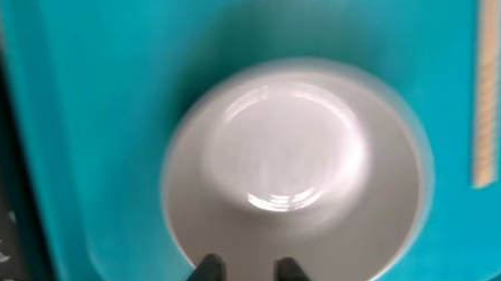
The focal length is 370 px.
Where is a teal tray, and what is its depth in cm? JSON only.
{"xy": [92, 108], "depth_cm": 20.1}
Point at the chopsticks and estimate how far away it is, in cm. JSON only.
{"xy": [486, 63], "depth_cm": 19.7}
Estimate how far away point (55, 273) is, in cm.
23.8
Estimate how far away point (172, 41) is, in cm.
19.1
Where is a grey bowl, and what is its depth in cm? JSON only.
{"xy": [296, 169], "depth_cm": 21.1}
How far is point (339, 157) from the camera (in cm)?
20.9
